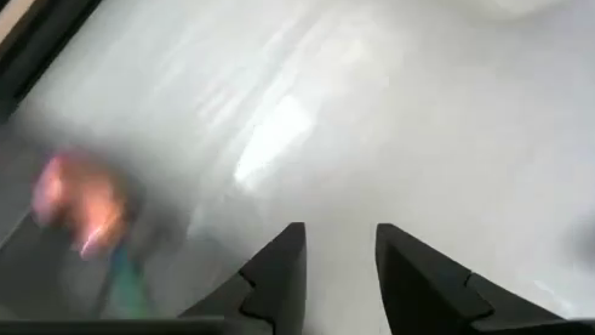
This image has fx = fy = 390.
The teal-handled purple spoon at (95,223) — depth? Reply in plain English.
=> From the viewpoint of this photo, the teal-handled purple spoon at (95,223) is 0.269m away.
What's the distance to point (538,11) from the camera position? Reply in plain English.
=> From the viewpoint of this photo, point (538,11) is 0.287m away.
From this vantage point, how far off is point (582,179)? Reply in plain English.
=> Looking through the camera, point (582,179) is about 0.272m away.
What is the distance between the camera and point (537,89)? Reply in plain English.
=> From the lens, point (537,89) is about 0.281m away.
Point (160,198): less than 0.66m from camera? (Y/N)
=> Y
